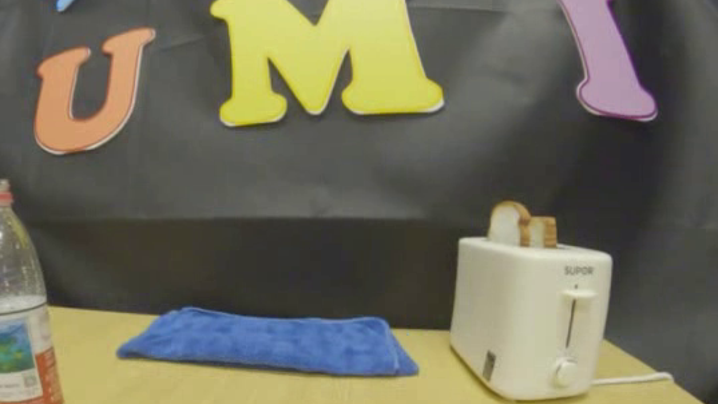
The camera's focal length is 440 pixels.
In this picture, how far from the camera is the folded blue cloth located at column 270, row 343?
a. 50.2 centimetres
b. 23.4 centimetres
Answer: a
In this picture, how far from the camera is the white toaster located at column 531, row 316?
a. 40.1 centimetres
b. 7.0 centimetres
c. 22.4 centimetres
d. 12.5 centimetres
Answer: a
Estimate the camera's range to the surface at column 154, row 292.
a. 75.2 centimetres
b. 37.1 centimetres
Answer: a
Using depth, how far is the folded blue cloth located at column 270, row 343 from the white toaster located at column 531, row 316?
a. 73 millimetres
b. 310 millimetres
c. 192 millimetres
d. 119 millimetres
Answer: b
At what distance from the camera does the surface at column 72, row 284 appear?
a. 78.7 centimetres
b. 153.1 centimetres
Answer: a
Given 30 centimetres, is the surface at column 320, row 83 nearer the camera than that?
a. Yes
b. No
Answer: b
